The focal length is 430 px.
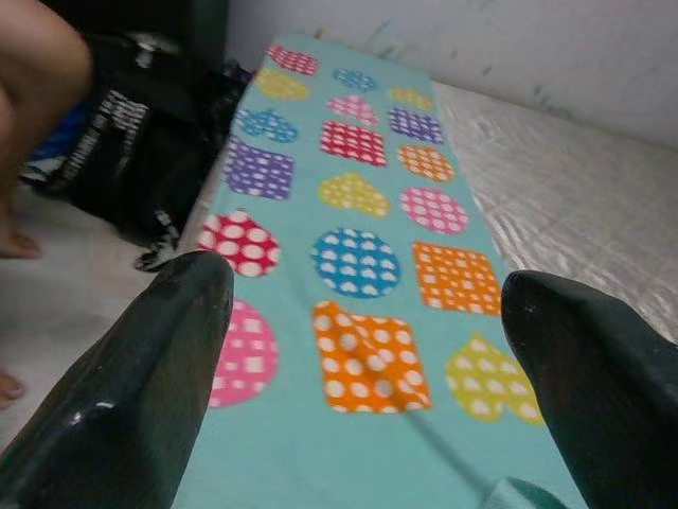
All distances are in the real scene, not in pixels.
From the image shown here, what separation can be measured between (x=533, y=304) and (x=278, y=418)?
36.8cm

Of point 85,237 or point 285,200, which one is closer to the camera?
point 285,200

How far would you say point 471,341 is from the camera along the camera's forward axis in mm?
554

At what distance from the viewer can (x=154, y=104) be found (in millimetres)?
969

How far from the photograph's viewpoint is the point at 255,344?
1.526ft

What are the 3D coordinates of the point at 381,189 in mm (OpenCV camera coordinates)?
(70, -115, 775)

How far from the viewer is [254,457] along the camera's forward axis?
378mm

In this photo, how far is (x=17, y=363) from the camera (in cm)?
80.4

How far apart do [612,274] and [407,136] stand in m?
0.491

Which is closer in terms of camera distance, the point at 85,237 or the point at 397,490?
the point at 397,490

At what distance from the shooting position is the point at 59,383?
0.196 ft

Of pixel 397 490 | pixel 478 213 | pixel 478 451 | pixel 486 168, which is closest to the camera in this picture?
pixel 397 490

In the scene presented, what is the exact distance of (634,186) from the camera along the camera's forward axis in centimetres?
113.1

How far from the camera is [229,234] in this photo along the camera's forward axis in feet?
1.905

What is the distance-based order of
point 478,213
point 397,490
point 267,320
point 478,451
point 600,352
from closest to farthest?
point 600,352, point 397,490, point 478,451, point 267,320, point 478,213

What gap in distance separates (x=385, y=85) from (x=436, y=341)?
2.700 ft

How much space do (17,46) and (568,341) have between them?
825mm

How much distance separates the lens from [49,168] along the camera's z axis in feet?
3.464

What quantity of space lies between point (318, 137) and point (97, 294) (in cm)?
58.0

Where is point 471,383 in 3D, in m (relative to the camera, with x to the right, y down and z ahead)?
(0.151, 0.152, 0.502)

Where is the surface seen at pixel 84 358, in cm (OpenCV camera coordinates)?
(-3.8, 1.5, 6.2)

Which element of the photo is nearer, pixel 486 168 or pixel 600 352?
pixel 600 352

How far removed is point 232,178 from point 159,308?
0.629 metres
